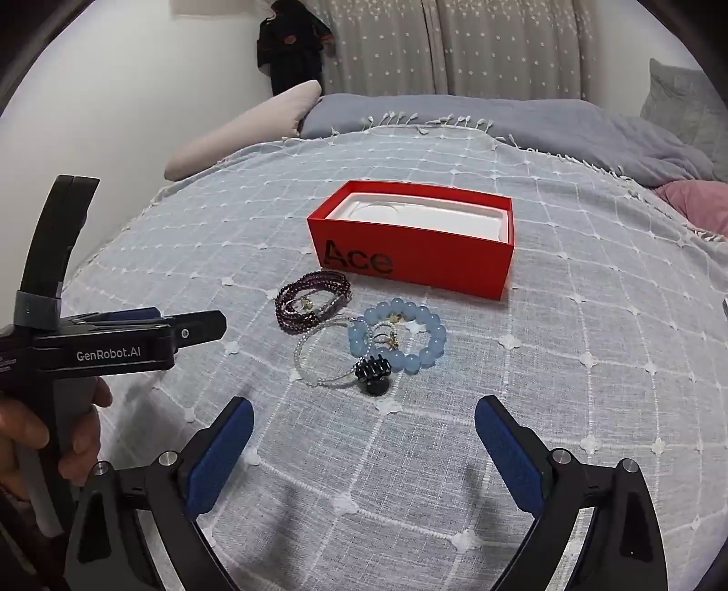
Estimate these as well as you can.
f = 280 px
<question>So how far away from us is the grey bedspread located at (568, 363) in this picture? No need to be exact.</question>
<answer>168 millimetres</answer>
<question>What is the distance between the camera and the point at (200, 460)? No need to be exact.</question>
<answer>64 millimetres</answer>
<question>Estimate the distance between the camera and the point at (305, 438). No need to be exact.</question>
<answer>165 millimetres</answer>
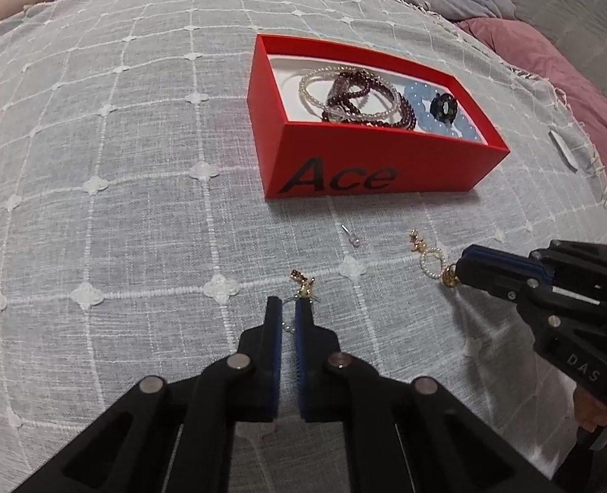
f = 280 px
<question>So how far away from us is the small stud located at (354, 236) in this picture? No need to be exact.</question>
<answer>162 millimetres</answer>
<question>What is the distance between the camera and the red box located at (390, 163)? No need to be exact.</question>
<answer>148 millimetres</answer>
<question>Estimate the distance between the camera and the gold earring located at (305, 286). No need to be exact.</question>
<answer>144 millimetres</answer>
